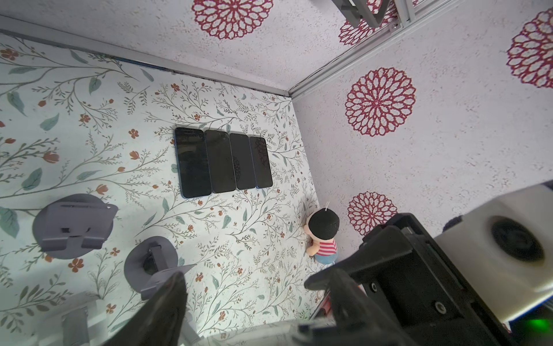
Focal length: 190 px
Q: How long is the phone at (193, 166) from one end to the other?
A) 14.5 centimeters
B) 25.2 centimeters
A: A) 14.5 centimeters
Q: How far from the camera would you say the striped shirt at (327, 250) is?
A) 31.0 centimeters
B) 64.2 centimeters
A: B) 64.2 centimeters
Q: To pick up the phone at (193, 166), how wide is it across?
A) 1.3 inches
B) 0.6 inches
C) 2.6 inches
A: C) 2.6 inches
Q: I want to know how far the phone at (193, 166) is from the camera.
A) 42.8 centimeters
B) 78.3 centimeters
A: A) 42.8 centimeters
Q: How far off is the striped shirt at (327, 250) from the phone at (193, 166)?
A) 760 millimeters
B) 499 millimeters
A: B) 499 millimeters
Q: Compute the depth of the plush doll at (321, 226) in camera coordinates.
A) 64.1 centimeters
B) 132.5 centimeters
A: A) 64.1 centimeters
